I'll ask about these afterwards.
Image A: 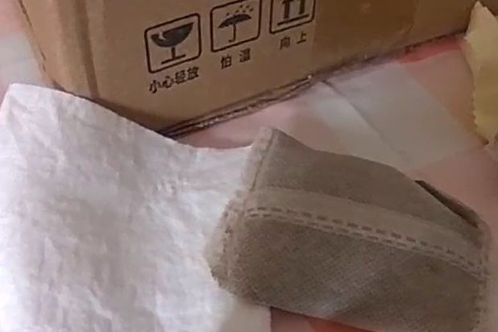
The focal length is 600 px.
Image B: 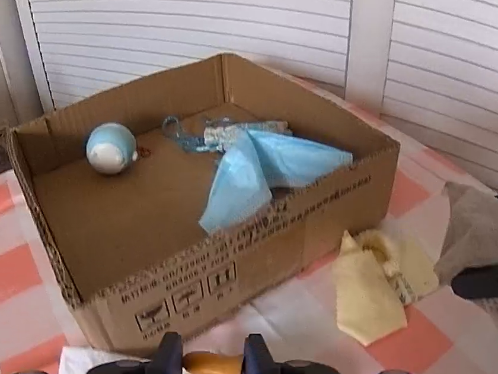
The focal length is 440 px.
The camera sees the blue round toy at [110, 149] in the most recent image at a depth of 378 mm.
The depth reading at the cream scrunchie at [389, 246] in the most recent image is 318 mm.
